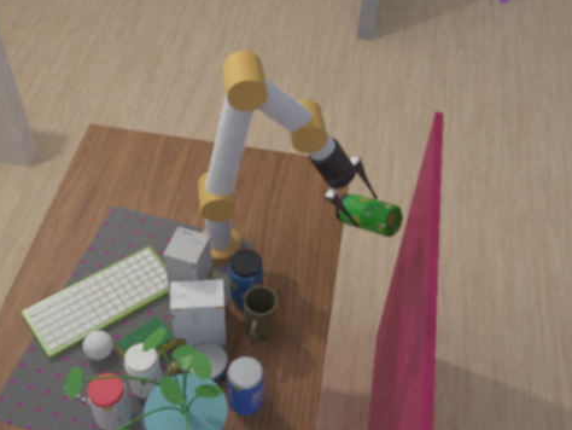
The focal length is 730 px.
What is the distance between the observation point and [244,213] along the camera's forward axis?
1748 millimetres

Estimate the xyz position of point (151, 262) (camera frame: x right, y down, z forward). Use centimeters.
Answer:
(-29.6, 10.5, 162.7)

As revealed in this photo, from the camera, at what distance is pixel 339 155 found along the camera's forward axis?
148.8 cm

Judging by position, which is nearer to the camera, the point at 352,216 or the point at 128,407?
the point at 128,407

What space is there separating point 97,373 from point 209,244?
0.34 meters

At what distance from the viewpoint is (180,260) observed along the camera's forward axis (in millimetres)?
1403

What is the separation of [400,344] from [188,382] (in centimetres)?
60.3

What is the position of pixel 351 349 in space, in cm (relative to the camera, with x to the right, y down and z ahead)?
(22.4, 45.8, 247.5)

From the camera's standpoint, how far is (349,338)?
8.208ft

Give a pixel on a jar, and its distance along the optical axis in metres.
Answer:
(110, 402), 1.307 metres

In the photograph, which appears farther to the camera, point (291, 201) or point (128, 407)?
point (291, 201)

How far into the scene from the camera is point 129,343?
1.47 metres

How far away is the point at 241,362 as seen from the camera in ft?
4.46

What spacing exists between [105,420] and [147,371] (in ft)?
0.38

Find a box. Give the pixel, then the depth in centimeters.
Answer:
(198, 312), 140.5 centimeters

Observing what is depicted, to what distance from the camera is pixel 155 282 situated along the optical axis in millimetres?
1591

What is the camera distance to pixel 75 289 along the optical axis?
1572mm

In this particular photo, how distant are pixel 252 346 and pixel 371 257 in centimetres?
131.3

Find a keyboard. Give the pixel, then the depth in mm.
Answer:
(98, 302), 1553 mm
